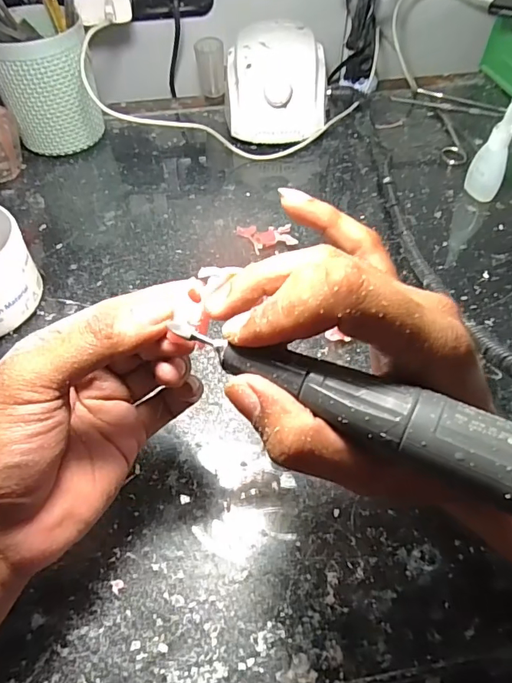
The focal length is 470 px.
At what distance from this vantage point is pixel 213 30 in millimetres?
537

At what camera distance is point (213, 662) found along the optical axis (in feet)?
0.731

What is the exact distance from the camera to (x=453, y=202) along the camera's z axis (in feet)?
1.450

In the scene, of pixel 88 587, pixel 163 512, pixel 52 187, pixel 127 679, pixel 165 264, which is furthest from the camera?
pixel 52 187

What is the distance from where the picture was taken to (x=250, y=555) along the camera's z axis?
0.252 metres

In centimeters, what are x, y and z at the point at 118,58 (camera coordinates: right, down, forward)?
(-15.9, -32.6, 54.4)

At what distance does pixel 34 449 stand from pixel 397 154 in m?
0.454

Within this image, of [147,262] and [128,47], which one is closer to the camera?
[147,262]

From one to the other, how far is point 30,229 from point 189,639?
1.159ft

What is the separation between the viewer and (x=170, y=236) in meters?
0.414

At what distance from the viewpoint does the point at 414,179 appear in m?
0.465

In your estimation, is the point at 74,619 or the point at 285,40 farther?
the point at 285,40

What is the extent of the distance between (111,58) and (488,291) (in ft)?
1.583

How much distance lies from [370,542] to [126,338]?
171 millimetres

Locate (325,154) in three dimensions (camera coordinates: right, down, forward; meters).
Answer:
(0.073, -0.197, 0.496)

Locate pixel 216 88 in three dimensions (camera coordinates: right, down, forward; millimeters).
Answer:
(-44, -279, 522)

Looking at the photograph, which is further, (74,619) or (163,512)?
(163,512)

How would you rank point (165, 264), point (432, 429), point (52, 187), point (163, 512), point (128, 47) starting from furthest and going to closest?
point (128, 47)
point (52, 187)
point (165, 264)
point (163, 512)
point (432, 429)

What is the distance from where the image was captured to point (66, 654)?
8.85 inches

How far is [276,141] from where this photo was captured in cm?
48.6

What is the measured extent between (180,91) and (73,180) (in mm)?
202

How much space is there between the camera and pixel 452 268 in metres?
0.388

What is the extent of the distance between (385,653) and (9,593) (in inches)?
6.78
